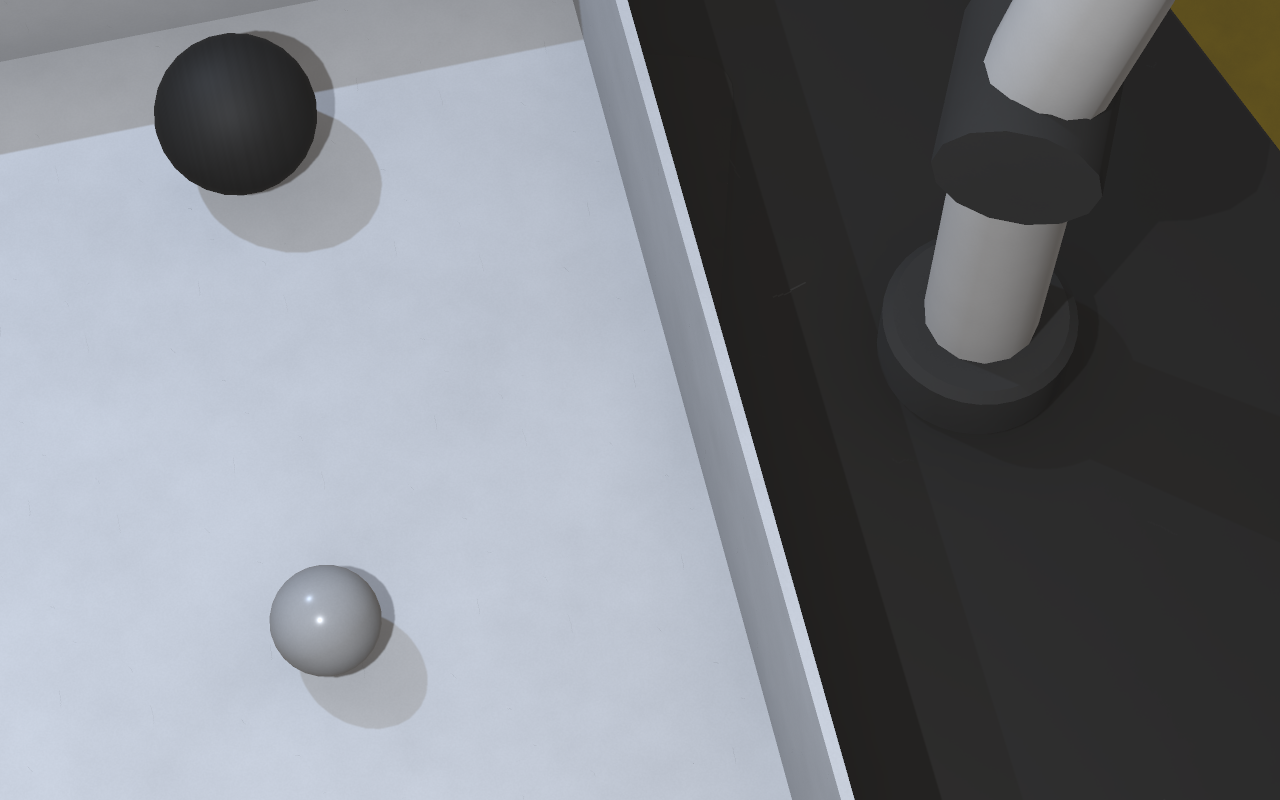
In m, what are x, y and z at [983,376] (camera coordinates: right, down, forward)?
(0.136, -0.009, 1.161)

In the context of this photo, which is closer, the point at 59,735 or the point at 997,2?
the point at 997,2

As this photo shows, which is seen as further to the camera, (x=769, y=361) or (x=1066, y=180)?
(x=769, y=361)

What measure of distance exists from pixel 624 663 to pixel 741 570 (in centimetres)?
6.1

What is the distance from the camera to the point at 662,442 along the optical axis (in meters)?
1.18

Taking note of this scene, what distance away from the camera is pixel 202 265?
1217 mm

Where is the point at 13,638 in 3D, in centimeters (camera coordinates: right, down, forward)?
(-24.4, 9.3, 114.3)

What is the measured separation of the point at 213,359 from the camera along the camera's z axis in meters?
1.20

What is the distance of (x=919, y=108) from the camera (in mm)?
1257

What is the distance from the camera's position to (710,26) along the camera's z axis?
4.181 feet

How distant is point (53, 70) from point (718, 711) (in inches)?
15.94

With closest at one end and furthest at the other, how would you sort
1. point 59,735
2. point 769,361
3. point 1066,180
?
1. point 1066,180
2. point 59,735
3. point 769,361

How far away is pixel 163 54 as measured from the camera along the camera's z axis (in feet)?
4.14

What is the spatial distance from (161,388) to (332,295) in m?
0.08

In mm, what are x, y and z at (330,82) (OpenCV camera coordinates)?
(-133, -136, 1257)

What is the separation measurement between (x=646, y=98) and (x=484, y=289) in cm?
13.6

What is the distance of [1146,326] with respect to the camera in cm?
121.1

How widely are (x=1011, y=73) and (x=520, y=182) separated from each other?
0.992ft

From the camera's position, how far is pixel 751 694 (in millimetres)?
1136

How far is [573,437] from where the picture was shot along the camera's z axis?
3.883 ft

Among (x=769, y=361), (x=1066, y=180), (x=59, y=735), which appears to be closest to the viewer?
(x=1066, y=180)

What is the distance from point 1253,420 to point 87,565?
473 millimetres
